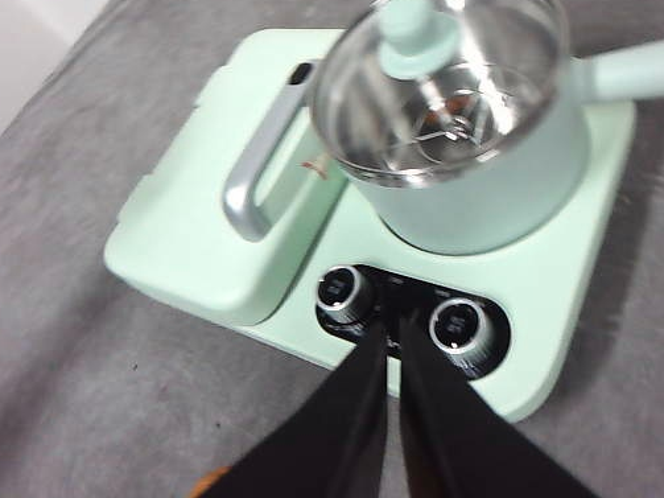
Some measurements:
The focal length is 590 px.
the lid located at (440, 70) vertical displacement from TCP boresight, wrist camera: Up 0.020 metres
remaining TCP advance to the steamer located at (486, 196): 0.197 metres
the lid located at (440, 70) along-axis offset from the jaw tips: 0.228 metres
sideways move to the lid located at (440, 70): Right 0.027 metres
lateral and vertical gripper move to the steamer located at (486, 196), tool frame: Right 0.051 metres / down 0.042 metres
